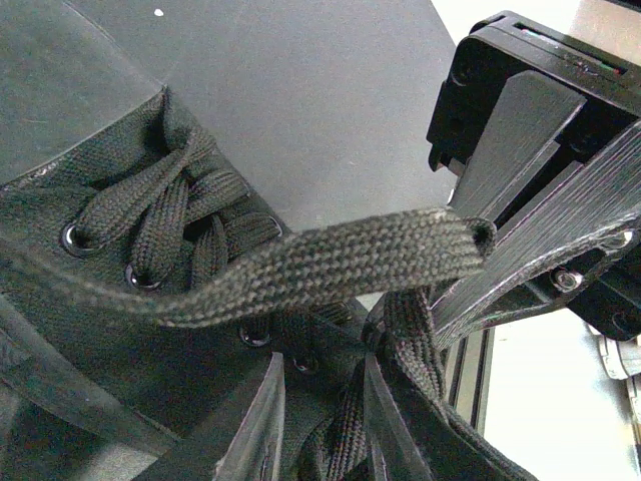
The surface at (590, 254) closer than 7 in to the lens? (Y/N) Y
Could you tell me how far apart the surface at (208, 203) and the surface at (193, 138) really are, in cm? 1.8 cm
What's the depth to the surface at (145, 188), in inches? 3.8 in
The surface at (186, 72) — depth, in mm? 184 mm
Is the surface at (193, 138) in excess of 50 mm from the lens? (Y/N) Y
